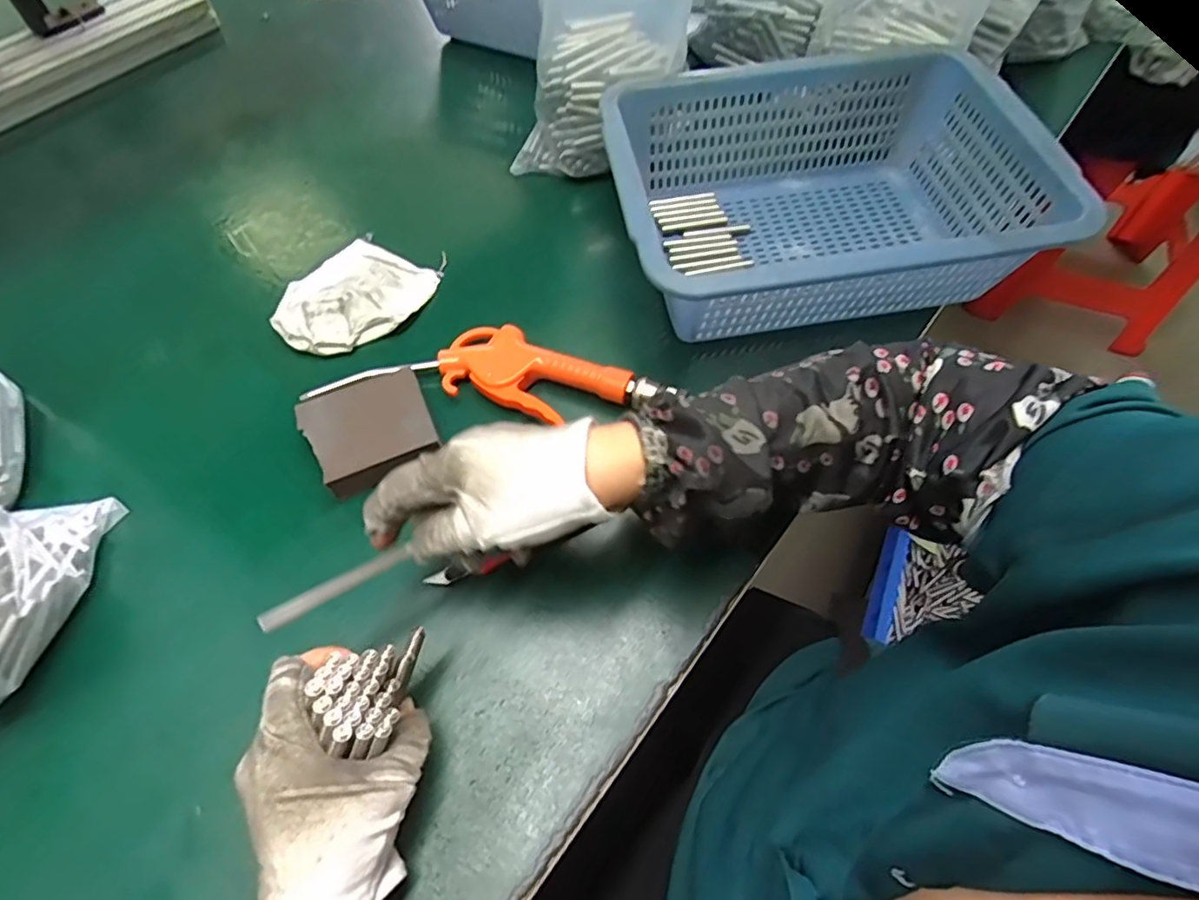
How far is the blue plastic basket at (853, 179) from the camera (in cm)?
46.1
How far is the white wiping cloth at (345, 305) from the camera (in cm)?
47.8
